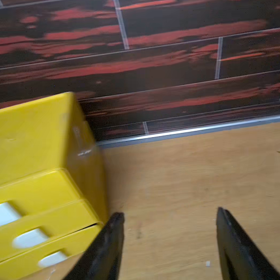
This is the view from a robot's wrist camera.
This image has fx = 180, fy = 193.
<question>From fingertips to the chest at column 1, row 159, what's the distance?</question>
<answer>28.7 centimeters.</answer>
